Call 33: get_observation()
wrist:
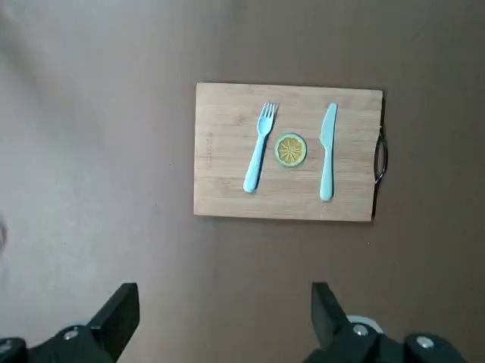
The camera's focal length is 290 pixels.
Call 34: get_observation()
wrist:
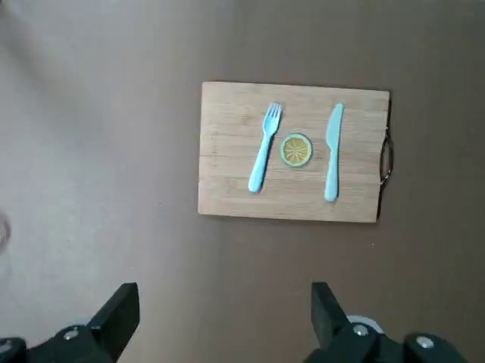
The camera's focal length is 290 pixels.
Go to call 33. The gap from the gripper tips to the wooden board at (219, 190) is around 16 inches.
